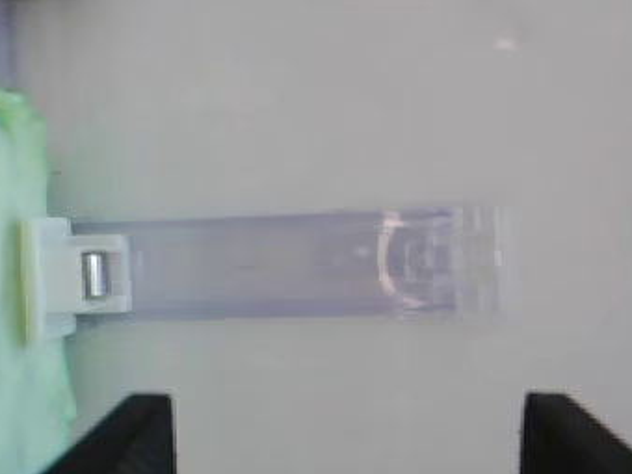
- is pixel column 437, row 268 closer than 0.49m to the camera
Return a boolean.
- True
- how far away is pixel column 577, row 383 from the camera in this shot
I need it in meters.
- Maybe 0.285m.
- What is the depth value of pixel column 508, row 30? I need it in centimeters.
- It's roughly 28.9cm from the lens.
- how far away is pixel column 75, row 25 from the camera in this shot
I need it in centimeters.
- It's roughly 31.6cm from the lens.
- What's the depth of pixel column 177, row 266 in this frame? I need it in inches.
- Its depth is about 12.2in.
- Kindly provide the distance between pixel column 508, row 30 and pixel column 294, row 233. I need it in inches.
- Just about 3.7in.
